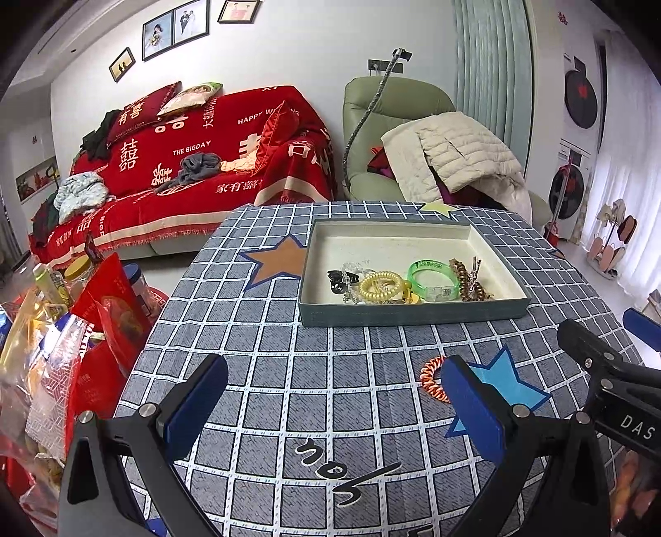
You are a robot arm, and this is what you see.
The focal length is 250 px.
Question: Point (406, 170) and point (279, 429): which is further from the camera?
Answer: point (406, 170)

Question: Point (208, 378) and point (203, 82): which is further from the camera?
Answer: point (203, 82)

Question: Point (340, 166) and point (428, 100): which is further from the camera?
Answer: point (340, 166)

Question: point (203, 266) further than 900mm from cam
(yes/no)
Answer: no

